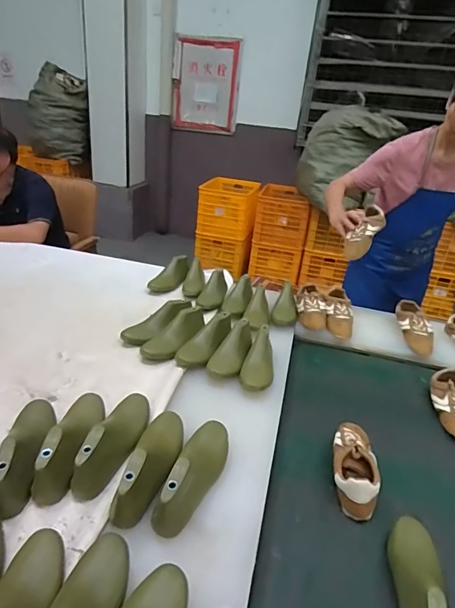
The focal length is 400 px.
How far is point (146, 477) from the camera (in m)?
0.638
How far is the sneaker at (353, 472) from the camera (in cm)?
77.8
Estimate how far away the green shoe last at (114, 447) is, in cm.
71.8
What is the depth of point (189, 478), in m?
0.629
